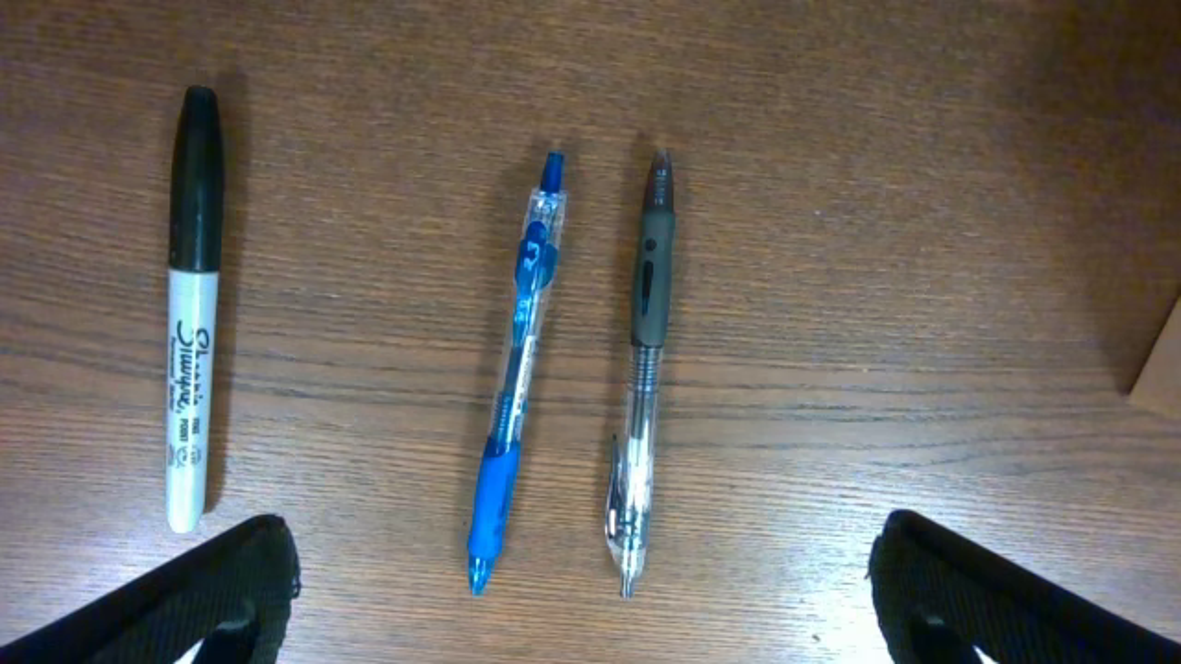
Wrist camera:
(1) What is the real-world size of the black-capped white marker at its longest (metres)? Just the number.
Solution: 0.14
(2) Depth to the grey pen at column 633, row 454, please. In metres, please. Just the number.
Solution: 0.19
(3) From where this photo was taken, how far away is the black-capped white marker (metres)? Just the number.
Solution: 0.16
